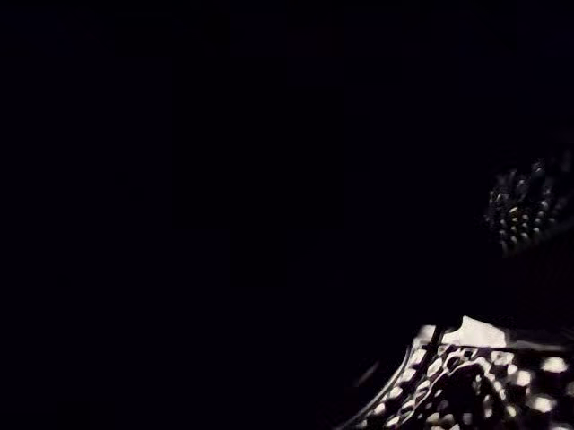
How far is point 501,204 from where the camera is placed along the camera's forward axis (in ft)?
0.15

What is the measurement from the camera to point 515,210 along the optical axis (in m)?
0.04

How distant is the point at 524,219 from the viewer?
0.04m

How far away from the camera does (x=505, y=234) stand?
1.71 inches
